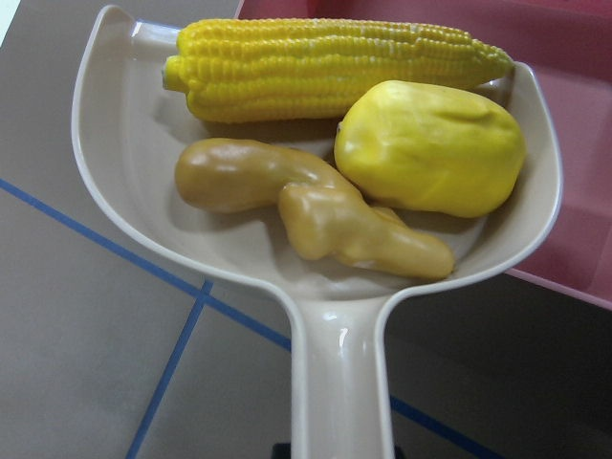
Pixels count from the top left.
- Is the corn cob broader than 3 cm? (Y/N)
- Y
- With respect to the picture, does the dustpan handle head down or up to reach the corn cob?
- up
